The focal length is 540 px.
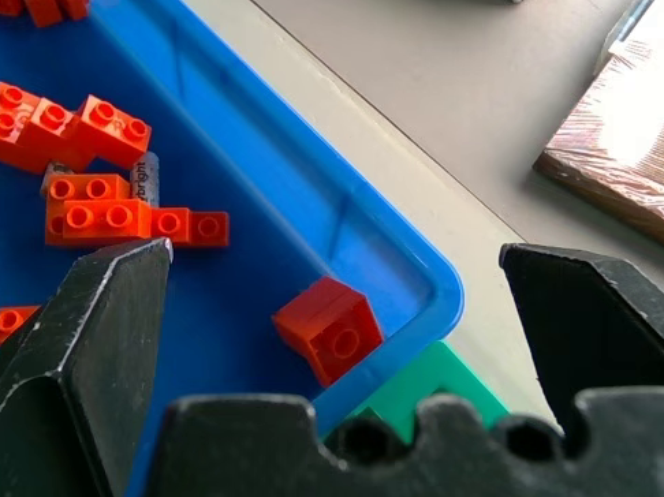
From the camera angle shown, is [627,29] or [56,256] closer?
[56,256]

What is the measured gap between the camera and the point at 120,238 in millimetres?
211

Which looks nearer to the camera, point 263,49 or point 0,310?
point 0,310

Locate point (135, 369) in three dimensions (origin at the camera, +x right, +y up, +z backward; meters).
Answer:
(-0.029, -0.018, -0.079)

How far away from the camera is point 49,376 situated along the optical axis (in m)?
0.06

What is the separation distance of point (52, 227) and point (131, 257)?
15.2 cm

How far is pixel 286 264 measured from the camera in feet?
0.75

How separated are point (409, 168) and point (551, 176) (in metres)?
0.07

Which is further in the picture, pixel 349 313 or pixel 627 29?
pixel 627 29

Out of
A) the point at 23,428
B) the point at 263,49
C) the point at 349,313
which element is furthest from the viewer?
the point at 263,49

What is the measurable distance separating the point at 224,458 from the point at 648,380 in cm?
5.0

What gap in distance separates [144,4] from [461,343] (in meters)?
0.19

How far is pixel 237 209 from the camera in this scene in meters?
0.24

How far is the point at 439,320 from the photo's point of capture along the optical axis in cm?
15.9

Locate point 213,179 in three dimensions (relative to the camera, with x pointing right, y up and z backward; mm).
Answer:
(-54, 31, -242)

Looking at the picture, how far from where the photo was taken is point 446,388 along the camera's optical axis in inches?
7.02

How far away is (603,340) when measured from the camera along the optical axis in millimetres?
73

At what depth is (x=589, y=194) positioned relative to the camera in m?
0.25

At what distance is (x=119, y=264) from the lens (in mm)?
75

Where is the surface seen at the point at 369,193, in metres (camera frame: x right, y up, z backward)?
(0.012, 0.018, -0.181)

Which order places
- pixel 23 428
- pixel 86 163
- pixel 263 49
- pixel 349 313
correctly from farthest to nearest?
pixel 263 49 → pixel 86 163 → pixel 349 313 → pixel 23 428

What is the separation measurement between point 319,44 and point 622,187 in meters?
0.17

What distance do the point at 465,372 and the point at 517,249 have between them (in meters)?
0.10
